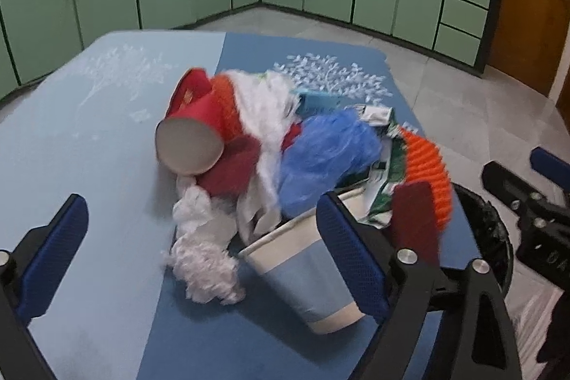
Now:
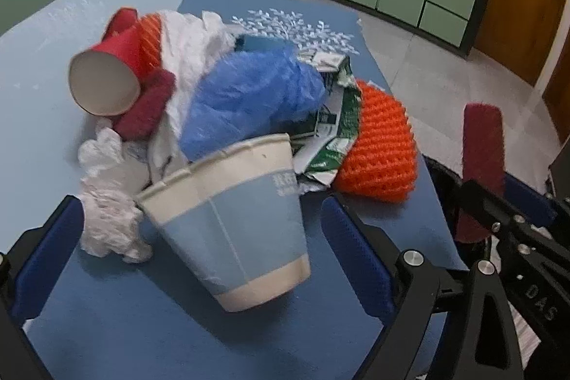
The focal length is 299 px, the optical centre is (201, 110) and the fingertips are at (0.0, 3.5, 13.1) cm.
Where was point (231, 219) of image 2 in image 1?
[326, 262]
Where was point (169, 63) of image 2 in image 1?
[250, 127]
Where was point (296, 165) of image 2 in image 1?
[360, 209]
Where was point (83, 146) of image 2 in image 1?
[177, 205]
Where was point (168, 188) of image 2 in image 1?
[273, 240]
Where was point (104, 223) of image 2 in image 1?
[212, 274]
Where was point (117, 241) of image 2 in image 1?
[221, 288]
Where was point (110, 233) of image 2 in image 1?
[216, 282]
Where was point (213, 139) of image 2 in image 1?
[310, 199]
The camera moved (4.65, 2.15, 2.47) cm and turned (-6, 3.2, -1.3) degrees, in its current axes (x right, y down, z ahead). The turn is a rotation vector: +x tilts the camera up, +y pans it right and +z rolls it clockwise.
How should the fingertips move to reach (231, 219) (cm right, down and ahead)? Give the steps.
In image 1: (326, 262)
Lens distortion: too large to triangulate
Depth by eye ≈ 12.8 cm
Right of the camera ≈ 1.4 cm
Down from the camera ≈ 4.9 cm
From the fingertips = (right, down, depth) - fingertips = (1.4, 4.9, 12.8) - (0.0, 3.5, 13.1) = (1.4, 1.4, -0.3) cm
Between the fingers? maybe
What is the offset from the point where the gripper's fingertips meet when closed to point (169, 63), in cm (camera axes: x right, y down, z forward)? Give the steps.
In image 1: (250, 127)
Lens distortion: small
With the camera's turn undone = (250, 127) rotated by (6, -3.2, 1.3) degrees = (233, 97)
Disparity in x = 233 - 169 = 64 px
Pixels from centre = 233 - 201 = 32 px
Depth = (focal length × move right - pixels from centre × move ahead) / disparity = (299 × 4.65 - 32 × 2.47) / 64 = (1390.35 - 79.04) / 64 = 1311.31 / 64 = 20.5 cm
Right of the camera = (x - centre x) × depth / focal length = (169 - 201) × 20.5 / 299 = -2.2 cm
Down from the camera = (y - centre y) × depth / focal length = (63 - 110) × 20.5 / 299 = -3.2 cm
From the fingertips = (right, down, depth) - fingertips = (-2.2, -3.2, 20.5) - (0.0, 3.5, 13.1) = (-2.2, -6.7, 7.4) cm
Between the fingers? no
